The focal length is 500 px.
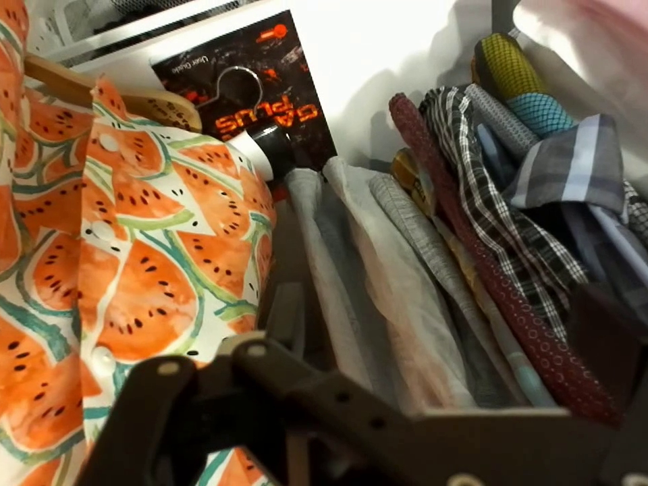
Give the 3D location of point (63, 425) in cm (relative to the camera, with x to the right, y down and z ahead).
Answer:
(-12.6, 8.9, 24.4)

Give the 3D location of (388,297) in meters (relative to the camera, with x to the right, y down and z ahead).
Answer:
(0.052, 0.044, 0.396)

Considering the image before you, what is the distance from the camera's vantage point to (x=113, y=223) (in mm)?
315

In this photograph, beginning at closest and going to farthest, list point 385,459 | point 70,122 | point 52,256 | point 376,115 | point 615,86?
point 385,459 → point 52,256 → point 615,86 → point 70,122 → point 376,115

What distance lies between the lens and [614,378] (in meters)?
0.13

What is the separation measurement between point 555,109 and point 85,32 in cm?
44.3

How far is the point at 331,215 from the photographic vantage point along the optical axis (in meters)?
0.54

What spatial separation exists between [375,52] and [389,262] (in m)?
0.23

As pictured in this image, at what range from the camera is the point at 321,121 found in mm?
544

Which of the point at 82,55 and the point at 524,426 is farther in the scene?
the point at 82,55

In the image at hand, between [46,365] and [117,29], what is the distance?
0.34m

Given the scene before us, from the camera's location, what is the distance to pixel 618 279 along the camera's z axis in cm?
26.8

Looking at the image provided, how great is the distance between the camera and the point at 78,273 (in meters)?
0.28

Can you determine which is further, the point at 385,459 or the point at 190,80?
the point at 190,80

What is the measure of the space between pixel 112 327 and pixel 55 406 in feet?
0.15

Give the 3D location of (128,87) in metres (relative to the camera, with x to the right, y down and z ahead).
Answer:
(-0.181, -0.144, 0.467)

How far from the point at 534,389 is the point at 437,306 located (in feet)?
0.34

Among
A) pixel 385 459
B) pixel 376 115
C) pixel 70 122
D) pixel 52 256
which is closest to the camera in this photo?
pixel 385 459

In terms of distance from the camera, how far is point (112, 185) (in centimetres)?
33.6

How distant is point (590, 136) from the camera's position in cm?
32.6

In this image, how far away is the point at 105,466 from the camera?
83 mm

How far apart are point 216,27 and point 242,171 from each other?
0.426 ft

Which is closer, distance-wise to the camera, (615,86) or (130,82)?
(615,86)
